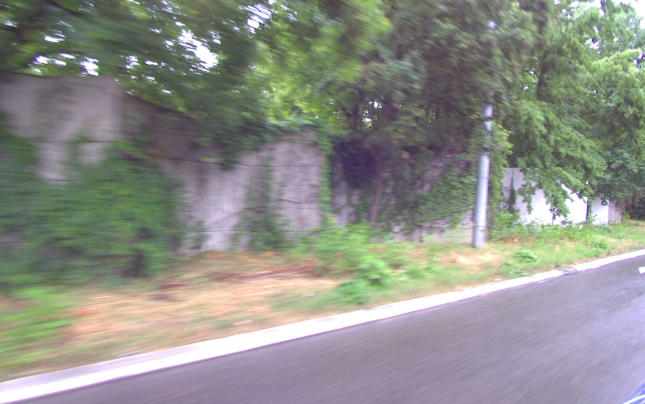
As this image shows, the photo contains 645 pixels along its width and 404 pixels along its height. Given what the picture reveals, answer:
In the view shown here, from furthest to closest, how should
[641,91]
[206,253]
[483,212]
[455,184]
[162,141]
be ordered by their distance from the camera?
[641,91], [455,184], [483,212], [206,253], [162,141]

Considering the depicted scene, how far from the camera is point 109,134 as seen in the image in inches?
239

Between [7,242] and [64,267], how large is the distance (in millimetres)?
978

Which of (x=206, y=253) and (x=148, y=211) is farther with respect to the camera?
(x=206, y=253)

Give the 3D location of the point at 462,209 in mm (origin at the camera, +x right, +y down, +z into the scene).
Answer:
(4543, 249, 13378)

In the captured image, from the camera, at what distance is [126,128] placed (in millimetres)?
6842

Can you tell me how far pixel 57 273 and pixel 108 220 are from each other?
1.09 m

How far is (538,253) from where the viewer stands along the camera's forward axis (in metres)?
11.8

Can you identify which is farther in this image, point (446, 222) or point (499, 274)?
point (446, 222)

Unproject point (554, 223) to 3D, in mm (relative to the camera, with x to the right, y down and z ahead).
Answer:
(9474, 861, 17000)

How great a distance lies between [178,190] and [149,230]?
4.32ft

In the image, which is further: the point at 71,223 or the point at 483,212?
the point at 483,212

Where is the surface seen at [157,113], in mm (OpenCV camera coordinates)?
(-3297, -1687, 7974)

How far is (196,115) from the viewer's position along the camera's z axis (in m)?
8.92

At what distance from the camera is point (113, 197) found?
603cm

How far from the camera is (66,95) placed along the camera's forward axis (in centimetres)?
617

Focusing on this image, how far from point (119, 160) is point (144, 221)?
1.04m

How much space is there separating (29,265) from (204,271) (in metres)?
2.56

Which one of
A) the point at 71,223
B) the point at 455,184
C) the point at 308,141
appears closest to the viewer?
the point at 71,223

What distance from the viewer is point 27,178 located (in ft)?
19.1

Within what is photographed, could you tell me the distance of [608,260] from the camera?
484 inches

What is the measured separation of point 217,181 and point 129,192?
309 centimetres

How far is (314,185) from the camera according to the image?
9.69 m
